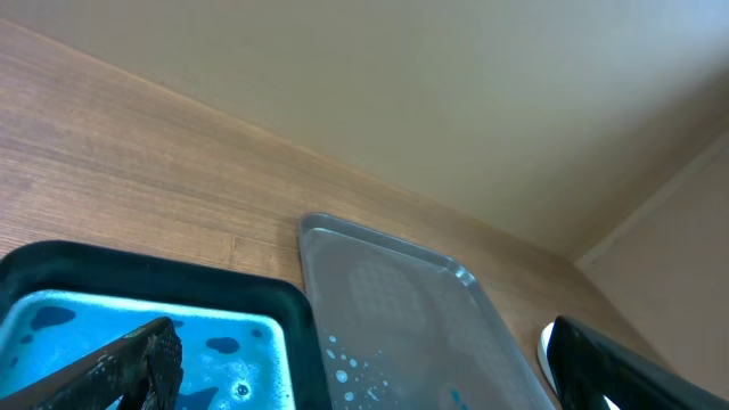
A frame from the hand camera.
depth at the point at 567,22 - 0.604m
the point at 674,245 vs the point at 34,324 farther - the point at 674,245
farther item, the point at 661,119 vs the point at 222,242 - the point at 661,119
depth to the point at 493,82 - 0.642m
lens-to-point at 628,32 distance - 0.639m
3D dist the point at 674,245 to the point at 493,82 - 0.599m
